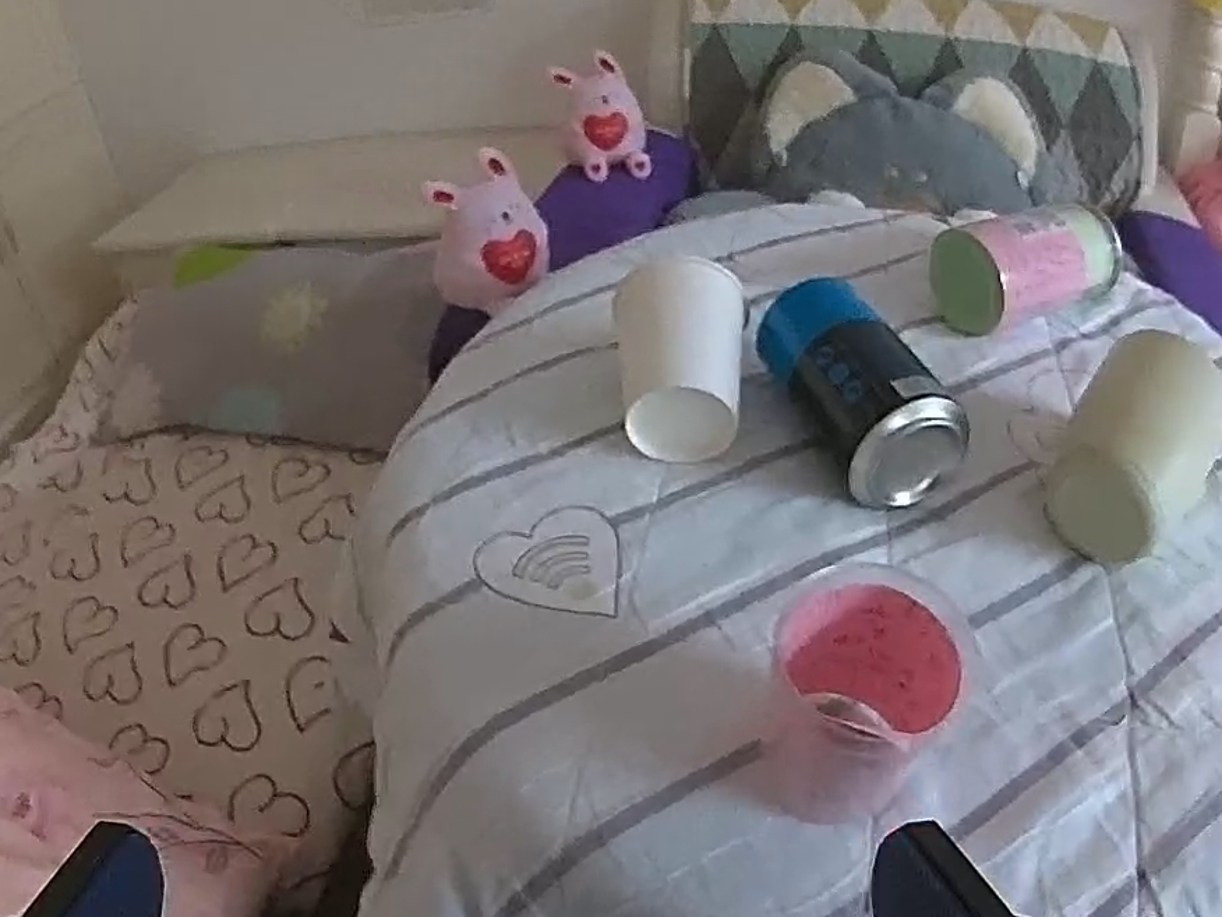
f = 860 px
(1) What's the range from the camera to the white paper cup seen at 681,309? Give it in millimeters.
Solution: Depth: 386 mm.
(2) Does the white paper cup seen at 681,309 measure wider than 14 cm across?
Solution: no
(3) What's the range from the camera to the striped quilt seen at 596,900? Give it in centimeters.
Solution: I'd say 28.8 cm.
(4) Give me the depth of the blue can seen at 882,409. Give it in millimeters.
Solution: I'd say 332 mm.
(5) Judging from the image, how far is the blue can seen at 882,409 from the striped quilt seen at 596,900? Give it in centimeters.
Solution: Around 22.7 cm, point to point.
